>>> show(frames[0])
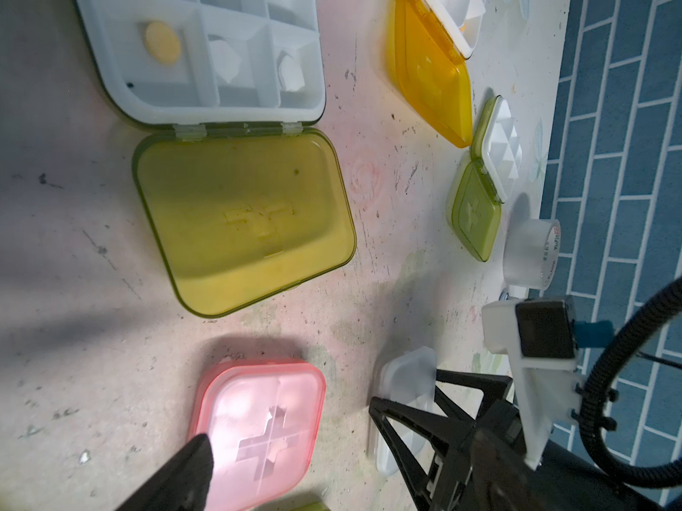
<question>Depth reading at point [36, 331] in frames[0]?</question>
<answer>Estimated at 0.100 m.</answer>
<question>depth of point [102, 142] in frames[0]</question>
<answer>Roughly 0.108 m.</answer>
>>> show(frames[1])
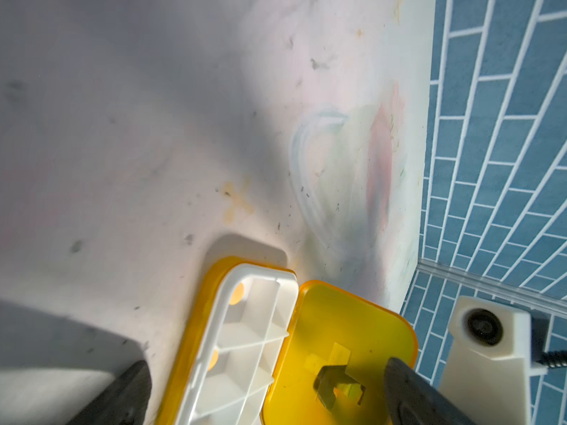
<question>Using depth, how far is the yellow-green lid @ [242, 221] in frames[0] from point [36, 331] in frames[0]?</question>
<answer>The distance is about 0.083 m.</answer>
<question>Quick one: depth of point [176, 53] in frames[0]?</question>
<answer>0.114 m, roughly.</answer>
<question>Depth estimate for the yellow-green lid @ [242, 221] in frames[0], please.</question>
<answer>Estimated at 0.142 m.</answer>
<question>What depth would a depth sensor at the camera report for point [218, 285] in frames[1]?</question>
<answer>About 0.102 m.</answer>
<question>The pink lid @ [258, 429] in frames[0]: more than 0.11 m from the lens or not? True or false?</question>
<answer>True</answer>
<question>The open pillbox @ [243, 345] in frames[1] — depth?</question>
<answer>Around 0.112 m.</answer>
